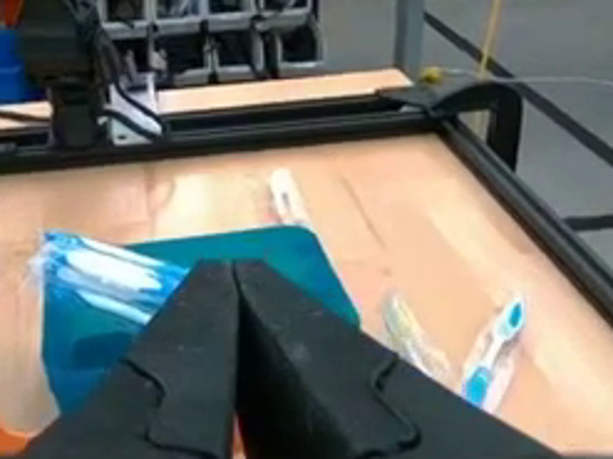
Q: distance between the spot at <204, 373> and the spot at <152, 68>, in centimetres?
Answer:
approximately 239.5 centimetres
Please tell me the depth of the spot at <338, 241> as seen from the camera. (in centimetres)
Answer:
approximately 67.9 centimetres
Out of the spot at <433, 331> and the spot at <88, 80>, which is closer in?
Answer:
the spot at <433, 331>
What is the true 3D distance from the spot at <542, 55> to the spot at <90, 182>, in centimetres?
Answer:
approximately 305.7 centimetres
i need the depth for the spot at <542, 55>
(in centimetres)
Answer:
approximately 350.3 centimetres
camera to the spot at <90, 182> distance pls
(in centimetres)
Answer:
approximately 75.5 centimetres
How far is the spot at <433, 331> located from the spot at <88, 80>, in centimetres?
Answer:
approximately 38.6 centimetres
